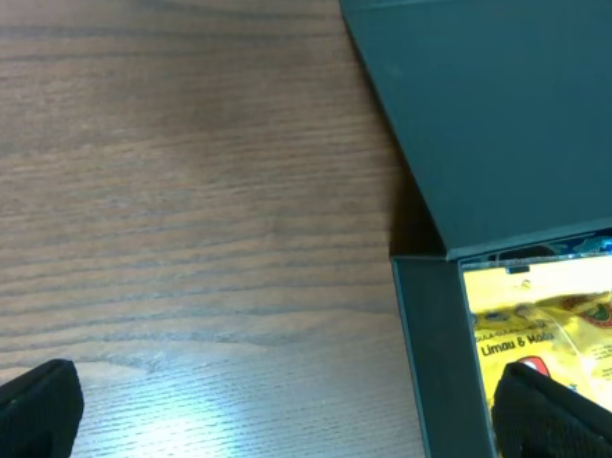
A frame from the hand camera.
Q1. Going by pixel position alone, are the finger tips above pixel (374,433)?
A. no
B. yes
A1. B

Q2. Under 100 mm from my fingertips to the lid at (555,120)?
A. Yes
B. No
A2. B

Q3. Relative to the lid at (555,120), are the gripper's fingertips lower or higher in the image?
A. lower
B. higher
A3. A

